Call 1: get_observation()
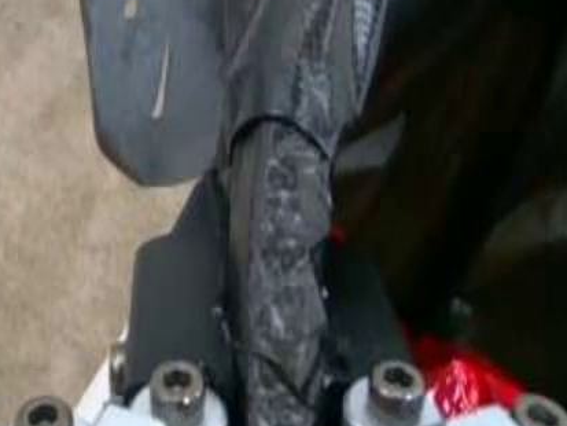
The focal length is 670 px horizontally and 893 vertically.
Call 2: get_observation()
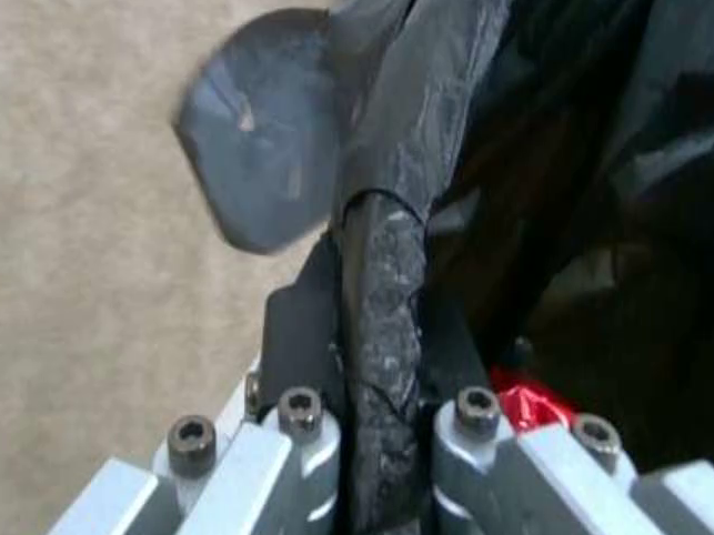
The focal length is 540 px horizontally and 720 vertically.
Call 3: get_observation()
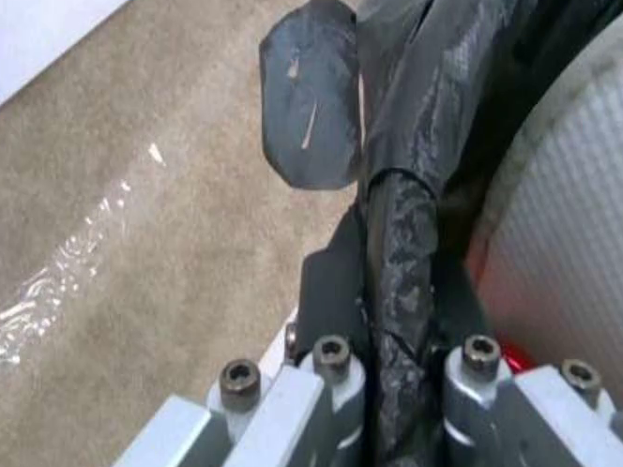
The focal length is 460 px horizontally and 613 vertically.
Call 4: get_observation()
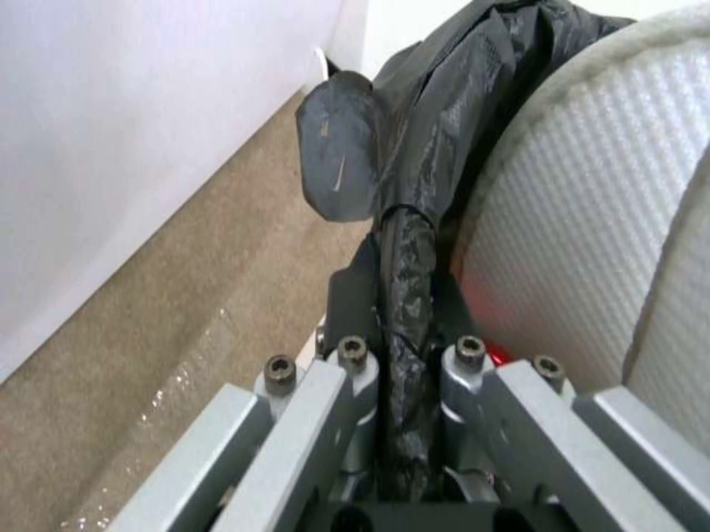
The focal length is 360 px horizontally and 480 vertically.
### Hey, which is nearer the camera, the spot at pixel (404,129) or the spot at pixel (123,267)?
The spot at pixel (404,129)

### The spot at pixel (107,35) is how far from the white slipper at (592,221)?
426 mm

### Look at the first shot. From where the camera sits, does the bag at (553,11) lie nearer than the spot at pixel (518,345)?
Yes

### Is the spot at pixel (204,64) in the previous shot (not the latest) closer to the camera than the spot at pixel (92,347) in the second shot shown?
No

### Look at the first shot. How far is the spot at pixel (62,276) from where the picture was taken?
717 mm

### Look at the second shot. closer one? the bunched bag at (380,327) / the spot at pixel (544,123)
The bunched bag at (380,327)

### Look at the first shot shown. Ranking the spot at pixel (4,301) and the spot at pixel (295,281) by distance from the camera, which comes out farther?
The spot at pixel (4,301)

